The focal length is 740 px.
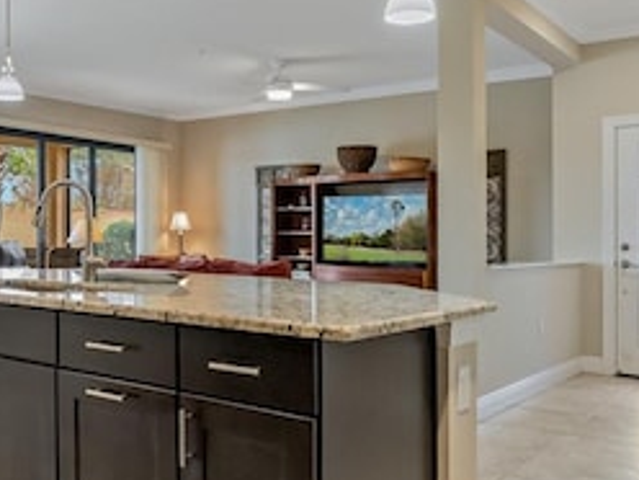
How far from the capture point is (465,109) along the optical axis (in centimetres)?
418

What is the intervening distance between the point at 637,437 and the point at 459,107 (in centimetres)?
198

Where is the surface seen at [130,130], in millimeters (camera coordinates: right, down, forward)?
(-2487, -1426, 9357)

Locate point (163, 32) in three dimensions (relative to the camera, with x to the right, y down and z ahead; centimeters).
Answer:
(-129, -169, 591)

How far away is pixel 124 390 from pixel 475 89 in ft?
9.54

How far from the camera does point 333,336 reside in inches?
61.3

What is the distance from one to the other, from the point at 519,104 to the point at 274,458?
669cm

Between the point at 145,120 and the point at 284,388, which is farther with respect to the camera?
the point at 145,120

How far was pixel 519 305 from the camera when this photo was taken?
5130 millimetres

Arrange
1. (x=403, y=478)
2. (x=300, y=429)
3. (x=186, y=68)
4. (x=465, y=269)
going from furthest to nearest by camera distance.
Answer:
1. (x=186, y=68)
2. (x=465, y=269)
3. (x=403, y=478)
4. (x=300, y=429)

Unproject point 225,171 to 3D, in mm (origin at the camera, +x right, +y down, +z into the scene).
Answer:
(-1294, -901, 9759)

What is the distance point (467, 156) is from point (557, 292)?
210 cm

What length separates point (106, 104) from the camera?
884 centimetres

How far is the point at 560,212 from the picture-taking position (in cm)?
657

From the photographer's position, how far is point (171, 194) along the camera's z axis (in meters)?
9.95

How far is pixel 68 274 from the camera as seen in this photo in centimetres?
299

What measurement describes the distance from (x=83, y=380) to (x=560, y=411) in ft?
12.0

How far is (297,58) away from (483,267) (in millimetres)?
3533

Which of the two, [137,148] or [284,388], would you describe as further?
[137,148]

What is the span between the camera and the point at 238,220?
31.7ft

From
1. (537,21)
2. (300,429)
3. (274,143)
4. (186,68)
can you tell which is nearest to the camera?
(300,429)

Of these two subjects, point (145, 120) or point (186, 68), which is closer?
point (186, 68)

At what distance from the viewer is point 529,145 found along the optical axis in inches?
305
